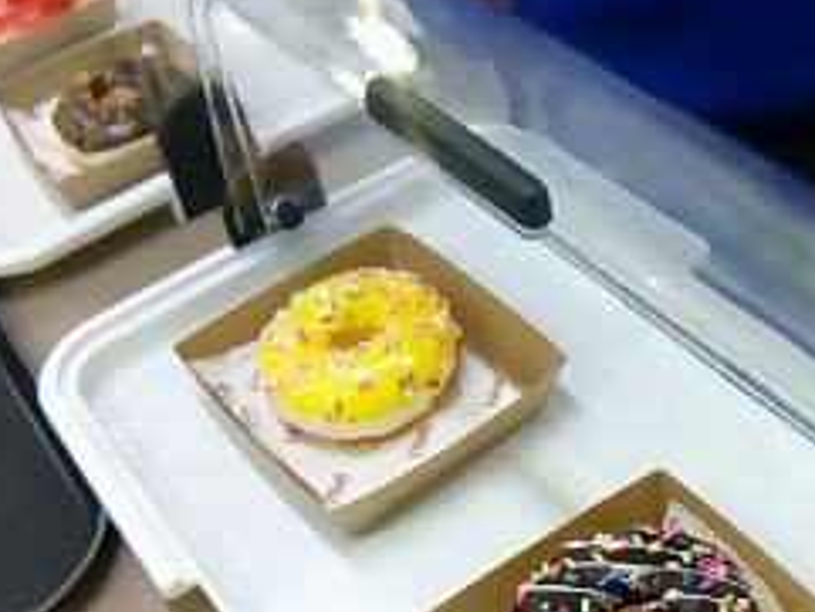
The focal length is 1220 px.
<question>Is the yellow donut seen at (360, 353) too wide for a 20cm grip? True or false?</question>
<answer>False</answer>
<question>Looking through the camera, how would the white paper liner seen at (346, 471) have to move, left/right, up/down and forward/back, to end up at the yellow donut seen at (360, 353)?</question>
<answer>Right 0.4cm, up 5.2cm and forward 1.6cm</answer>
